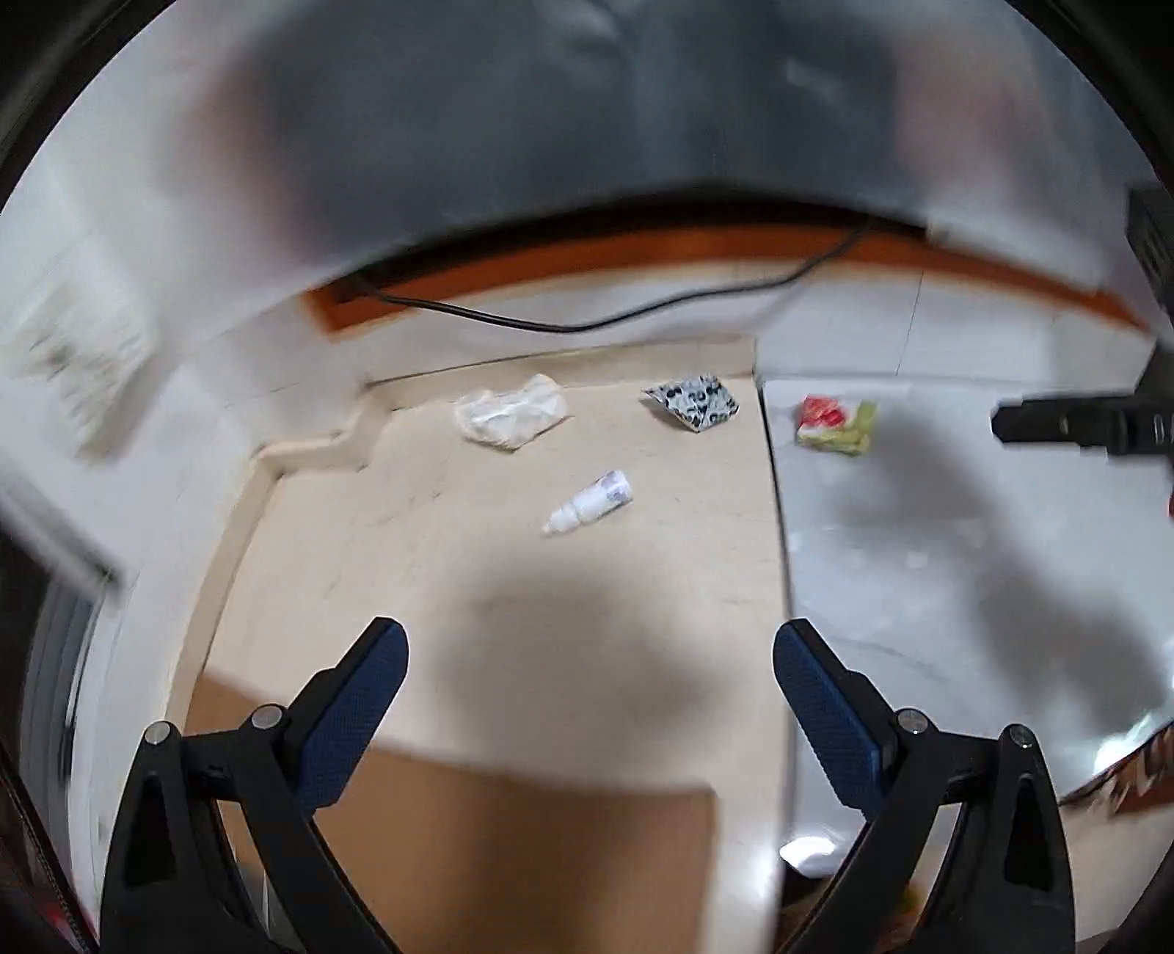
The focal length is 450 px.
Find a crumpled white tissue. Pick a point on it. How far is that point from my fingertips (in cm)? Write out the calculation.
Where the fingertips would meet: at (584, 615), depth ≈ 13.1 cm
Crumpled white tissue: at (509, 416), depth ≈ 38.0 cm
Forward = object depth - fingertip depth = 38.0 - 13.1 = 24.9 cm
Right of the fingertips ≈ -6.5 cm
Down from the fingertips ≈ -10.4 cm
Distance = √(forward² + right² + down²) = √(24.9² + (-6.5)² + (-10.4)²) = 27.8 cm
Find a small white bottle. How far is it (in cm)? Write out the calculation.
Pixel: (591, 501)
Edge pixels: (547, 534), (627, 481)
Apparent size = √((627 - 547)² + (534 - 481)²) = 96 px
Actual size ≈ 7.2 cm
Distance = focal length · actual size / apparent size = 450 · 7.2 / 96 = 33.8 cm
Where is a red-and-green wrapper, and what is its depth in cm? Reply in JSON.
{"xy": [837, 422], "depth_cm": 31.0}
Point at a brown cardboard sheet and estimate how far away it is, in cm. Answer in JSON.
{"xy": [513, 843], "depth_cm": 21.1}
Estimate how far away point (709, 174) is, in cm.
20.1
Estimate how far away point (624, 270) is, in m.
0.311
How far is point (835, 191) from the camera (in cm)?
18.9
